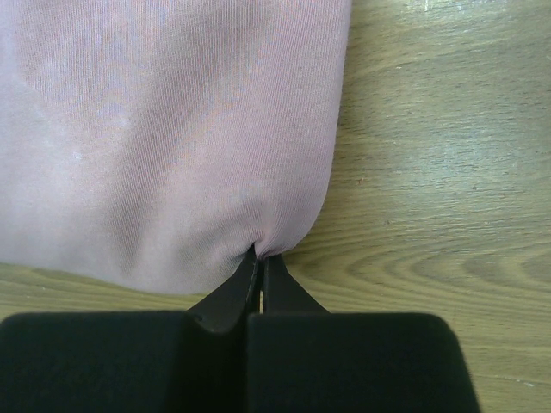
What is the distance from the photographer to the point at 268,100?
0.116 m

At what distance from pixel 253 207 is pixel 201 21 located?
65 mm

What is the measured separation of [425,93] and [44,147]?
0.148m

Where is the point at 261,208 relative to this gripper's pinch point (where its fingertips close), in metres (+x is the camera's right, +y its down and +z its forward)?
(0.000, -0.020, -0.022)

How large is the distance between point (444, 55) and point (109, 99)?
117mm

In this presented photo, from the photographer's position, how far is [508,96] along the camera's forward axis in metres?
0.109

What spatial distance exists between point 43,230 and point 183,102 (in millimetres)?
89

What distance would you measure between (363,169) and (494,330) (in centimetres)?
9.6

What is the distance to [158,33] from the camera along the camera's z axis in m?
0.110

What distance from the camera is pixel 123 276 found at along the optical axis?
15.5 cm

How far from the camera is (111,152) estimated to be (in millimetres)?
130

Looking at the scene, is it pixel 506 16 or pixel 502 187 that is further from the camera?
pixel 502 187

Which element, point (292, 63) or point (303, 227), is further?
point (303, 227)

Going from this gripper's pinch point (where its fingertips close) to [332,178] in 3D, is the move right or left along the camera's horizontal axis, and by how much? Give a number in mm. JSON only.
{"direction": "right", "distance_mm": 27}

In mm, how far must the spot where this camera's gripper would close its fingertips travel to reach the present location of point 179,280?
40

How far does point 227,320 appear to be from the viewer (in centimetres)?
7.2

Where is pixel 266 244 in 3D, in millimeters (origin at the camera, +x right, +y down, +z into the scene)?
(-4, 14, 133)

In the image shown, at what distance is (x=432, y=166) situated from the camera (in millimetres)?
123

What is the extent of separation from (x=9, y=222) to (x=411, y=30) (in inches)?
7.09

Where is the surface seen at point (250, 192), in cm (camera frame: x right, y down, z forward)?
(-1.0, -0.6, 12.5)

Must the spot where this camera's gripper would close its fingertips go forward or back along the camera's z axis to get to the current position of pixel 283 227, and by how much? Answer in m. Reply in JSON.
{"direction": "back", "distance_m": 0.019}

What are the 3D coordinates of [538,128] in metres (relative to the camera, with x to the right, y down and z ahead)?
(0.087, -0.026, 0.111)

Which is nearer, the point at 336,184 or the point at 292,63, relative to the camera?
the point at 292,63

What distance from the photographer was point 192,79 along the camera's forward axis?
11.6cm

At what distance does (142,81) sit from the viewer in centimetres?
11.8
